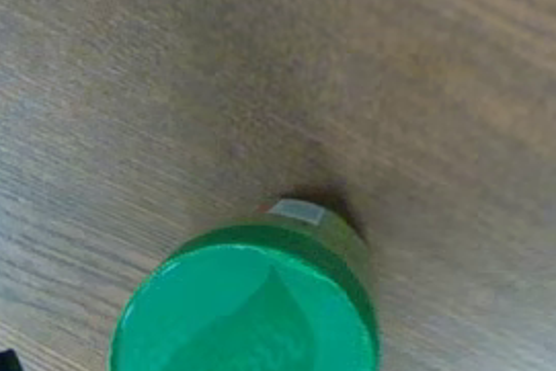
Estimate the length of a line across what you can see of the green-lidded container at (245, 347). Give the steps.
Real size ≈ 6.5 cm
Edge pixels: (110, 369), (377, 335)
Size in pixels = √((377 - 110)² + (369 - 335)²) = 269 px
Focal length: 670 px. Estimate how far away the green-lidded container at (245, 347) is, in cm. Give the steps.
Depth = focal length · real size / size in pixels = 670 · 6.5 / 269 = 16.2 cm
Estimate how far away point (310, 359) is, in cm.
15.9
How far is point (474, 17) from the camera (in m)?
0.233
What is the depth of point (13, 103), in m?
0.243
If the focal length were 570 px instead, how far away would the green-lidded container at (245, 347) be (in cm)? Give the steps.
Depth = focal length · real size / size in pixels = 570 · 6.5 / 269 = 13.8 cm
